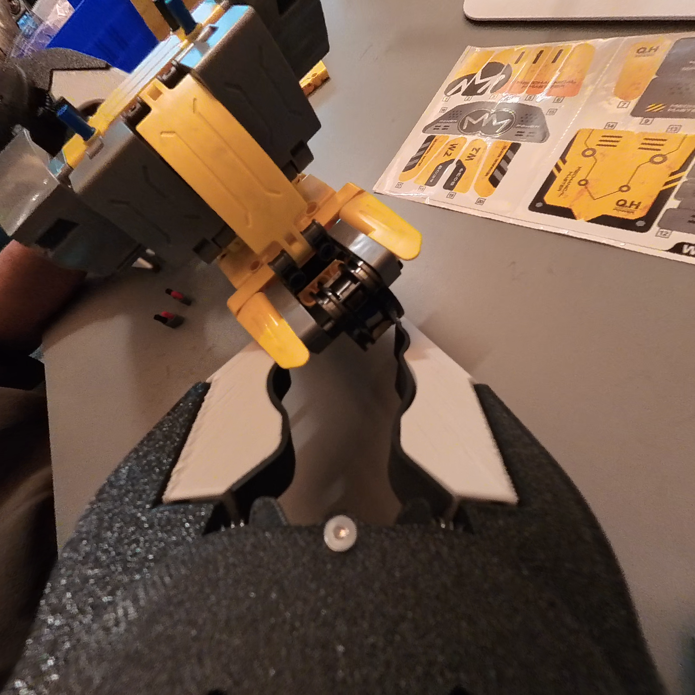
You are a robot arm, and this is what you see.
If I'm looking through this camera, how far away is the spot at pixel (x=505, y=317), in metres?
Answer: 0.143 metres
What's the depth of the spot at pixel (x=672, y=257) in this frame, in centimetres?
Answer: 12.3 centimetres
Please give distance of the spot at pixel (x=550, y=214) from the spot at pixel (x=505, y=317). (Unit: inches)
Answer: 2.4 inches
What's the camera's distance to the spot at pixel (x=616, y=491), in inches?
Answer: 4.2 inches
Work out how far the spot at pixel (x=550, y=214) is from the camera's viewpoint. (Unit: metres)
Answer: 0.150 metres
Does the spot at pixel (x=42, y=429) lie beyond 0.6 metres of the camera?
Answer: no
